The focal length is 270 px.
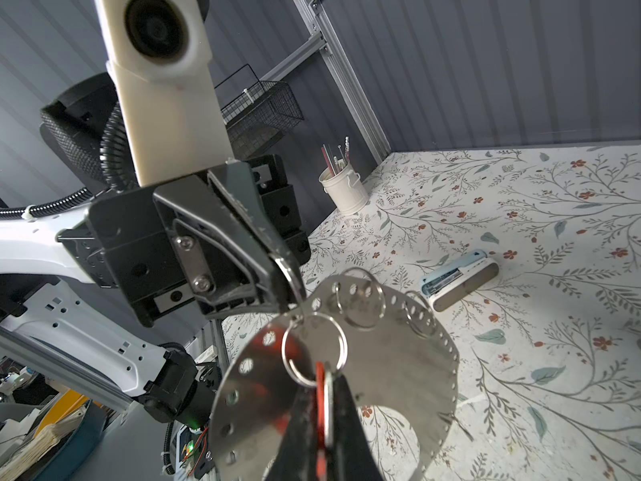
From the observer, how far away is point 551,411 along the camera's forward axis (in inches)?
10.01

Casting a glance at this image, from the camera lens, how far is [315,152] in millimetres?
825

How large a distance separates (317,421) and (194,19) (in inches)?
5.67

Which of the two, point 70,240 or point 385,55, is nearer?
point 70,240

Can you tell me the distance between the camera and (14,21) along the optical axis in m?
0.505

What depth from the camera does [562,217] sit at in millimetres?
374

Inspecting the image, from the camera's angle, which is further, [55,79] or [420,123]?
[420,123]

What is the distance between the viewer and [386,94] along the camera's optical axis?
2.457 feet

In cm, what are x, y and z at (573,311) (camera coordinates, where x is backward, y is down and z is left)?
(-29.5, 7.4, -28.1)

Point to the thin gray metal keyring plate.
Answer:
(396, 375)

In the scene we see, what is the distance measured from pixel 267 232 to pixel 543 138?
0.644 m

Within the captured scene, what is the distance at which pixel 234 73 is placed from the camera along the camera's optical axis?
0.678 meters

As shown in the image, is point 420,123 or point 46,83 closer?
point 46,83

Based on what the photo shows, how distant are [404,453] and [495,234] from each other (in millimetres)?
319

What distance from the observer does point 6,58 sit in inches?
20.18

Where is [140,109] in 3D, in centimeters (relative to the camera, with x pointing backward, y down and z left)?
(-12.0, -5.5, 8.0)

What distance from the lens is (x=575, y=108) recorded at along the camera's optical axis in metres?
0.443

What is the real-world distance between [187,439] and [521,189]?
2.381ft
